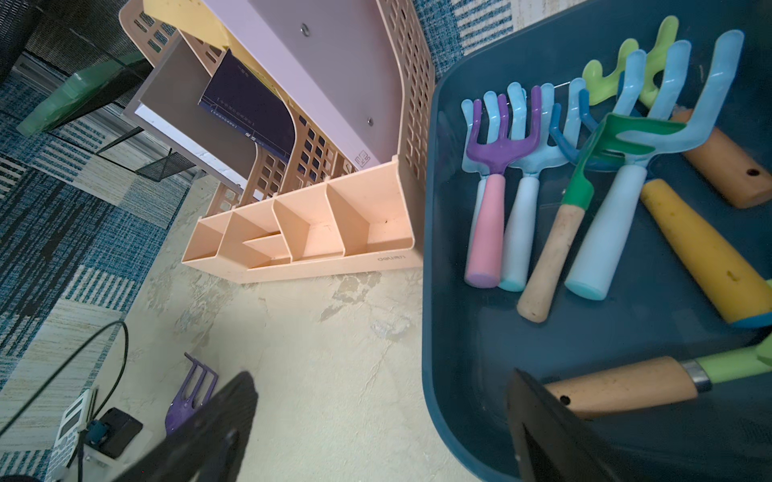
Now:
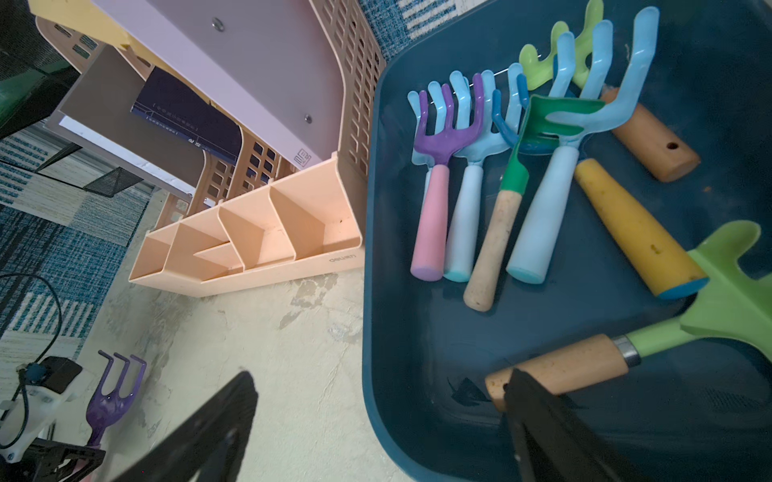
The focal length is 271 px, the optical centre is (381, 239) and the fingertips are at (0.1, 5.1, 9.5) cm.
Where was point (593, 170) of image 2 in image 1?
[662, 191]
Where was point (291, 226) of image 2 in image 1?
[342, 223]
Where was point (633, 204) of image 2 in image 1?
[706, 229]
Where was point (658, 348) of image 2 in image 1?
[731, 375]
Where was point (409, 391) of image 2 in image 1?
[461, 393]
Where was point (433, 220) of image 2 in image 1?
[489, 228]
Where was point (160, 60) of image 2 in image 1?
[252, 61]
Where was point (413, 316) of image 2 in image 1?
[463, 321]
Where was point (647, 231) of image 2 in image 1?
[722, 257]
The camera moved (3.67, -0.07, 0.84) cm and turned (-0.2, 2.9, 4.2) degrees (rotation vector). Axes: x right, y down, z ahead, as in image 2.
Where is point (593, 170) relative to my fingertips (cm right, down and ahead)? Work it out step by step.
Same point in image 1: (662, 191)
Lens distortion: small
With the camera's turn undone = (662, 191) rotated by (0.2, -2.9, -4.2) degrees = (631, 173)
Parallax in x = 631 - 593 = 38 px
Pixels from centre = 631 - 381 = 250 px
Depth = (focal length × move right - pixels from centre × move ahead) / parallax = (271 × 3.67 - 250 × 0.84) / 38 = (994.57 - 210) / 38 = 784.57 / 38 = 20.6 cm
Right of the camera ≈ 16.1 cm
Down from the camera ≈ -4.9 cm
Offset = (right, down, depth) - fingertips = (16.1, -4.9, 20.6) - (0.1, 5.1, 9.5) = (16.0, -10.0, 11.1) cm
Between the fingers? no
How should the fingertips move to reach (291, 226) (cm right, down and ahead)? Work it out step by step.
Same point in image 1: (342, 223)
Lens distortion: small
With the camera's turn undone = (342, 223) rotated by (0.2, -2.9, -4.2) degrees = (327, 225)
Parallax in x = 327 - 291 = 36 px
Pixels from centre = 327 - 381 = -54 px
Depth = (focal length × move right - pixels from centre × move ahead) / parallax = (271 × 3.67 - (-54) × 0.84) / 36 = (994.57 - (-45.36)) / 36 = 1039.93 / 36 = 28.9 cm
Right of the camera = (x - centre x) × depth / focal length = (291 - 381) × 28.9 / 271 = -9.6 cm
Down from the camera = (y - centre y) × depth / focal length = (226 - 239) × 28.9 / 271 = -1.4 cm
Offset = (right, down, depth) - fingertips = (-9.6, -1.4, 28.9) - (0.1, 5.1, 9.5) = (-9.7, -6.5, 19.4) cm
Between the fingers? no
